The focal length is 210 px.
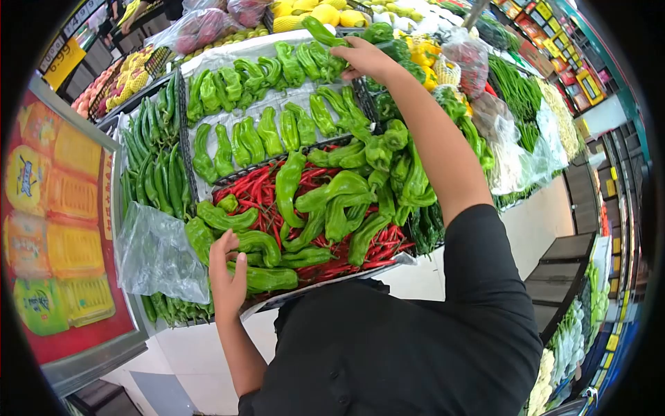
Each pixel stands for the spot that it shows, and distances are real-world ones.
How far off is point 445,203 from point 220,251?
14.14 inches

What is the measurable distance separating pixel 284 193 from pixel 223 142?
0.861ft

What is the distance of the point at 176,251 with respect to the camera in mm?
416

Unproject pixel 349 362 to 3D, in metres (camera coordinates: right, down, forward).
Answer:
(0.021, 0.156, 0.186)

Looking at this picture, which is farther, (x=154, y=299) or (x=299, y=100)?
(x=299, y=100)

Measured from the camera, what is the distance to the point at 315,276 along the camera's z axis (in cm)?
49.6

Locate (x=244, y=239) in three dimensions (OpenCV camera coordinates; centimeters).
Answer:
(-18.4, 5.5, 43.5)

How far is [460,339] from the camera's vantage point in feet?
0.511

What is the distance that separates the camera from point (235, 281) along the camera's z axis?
1.093ft

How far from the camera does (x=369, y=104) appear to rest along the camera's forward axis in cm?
52.2

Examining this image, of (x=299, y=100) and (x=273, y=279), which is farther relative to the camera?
(x=299, y=100)

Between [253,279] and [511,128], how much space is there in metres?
0.815

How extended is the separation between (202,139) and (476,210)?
0.644 metres

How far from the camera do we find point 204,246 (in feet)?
1.308

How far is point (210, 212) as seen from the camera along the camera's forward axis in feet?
1.375

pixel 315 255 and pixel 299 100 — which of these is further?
pixel 299 100

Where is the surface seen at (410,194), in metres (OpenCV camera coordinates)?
(0.157, -0.037, 0.393)

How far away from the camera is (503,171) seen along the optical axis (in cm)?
47.6

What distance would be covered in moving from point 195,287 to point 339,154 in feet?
1.472

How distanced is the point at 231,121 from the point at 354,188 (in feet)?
1.361

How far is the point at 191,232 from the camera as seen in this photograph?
1.278ft
